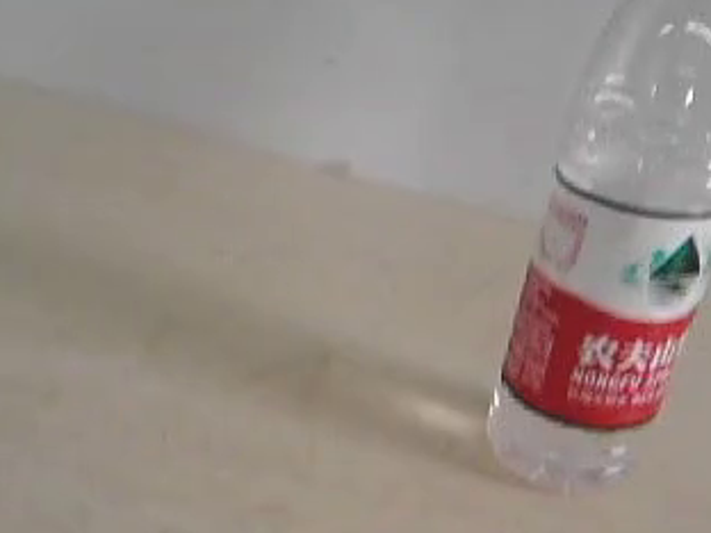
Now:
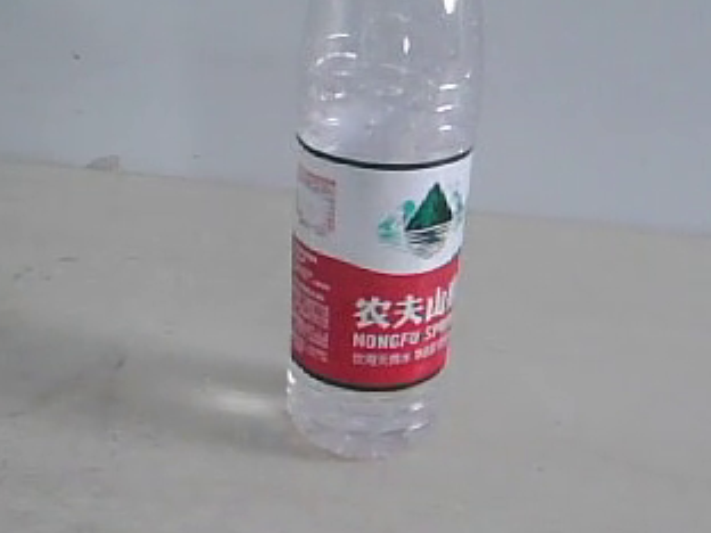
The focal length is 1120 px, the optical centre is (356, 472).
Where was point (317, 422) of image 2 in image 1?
[515, 448]
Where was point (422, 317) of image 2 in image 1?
[647, 364]
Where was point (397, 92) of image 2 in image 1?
[670, 142]
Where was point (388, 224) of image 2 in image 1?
[634, 268]
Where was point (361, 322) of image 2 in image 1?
[584, 358]
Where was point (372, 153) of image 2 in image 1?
[631, 198]
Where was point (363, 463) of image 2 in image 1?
[553, 498]
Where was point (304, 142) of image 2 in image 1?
[562, 176]
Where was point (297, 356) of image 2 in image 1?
[509, 381]
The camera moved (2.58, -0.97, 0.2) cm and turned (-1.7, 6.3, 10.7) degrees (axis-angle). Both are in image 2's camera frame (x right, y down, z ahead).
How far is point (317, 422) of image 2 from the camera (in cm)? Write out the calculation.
Same point in image 1: (515, 448)
Lens distortion: small
Corrected for the turn = (515, 448) rotated by (1.7, -6.3, -10.7) degrees = (381, 398)
Shift in x = 381 - 317 = 64 px
Pixels from centre = 381 - 356 = 25 px
Depth = (focal length * move right - pixels from centre * move ahead) / shift = (1120 * 2.58 - 25 * 0.2) / 64 = (2889.6 - 5) / 64 = 2884.6 / 64 = 45.1 cm
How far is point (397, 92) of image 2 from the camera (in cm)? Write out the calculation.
Same point in image 1: (670, 142)
Lens distortion: small
Corrected for the turn = (670, 142) rotated by (1.7, -6.3, -10.7) degrees = (475, 72)
Shift in x = 475 - 397 = 78 px
Pixels from centre = 475 - 356 = 119 px
Depth = (focal length * move right - pixels from centre * move ahead) / shift = (1120 * 2.58 - 119 * 0.2) / 78 = (2889.6 - 23.8) / 78 = 2865.8 / 78 = 36.7 cm
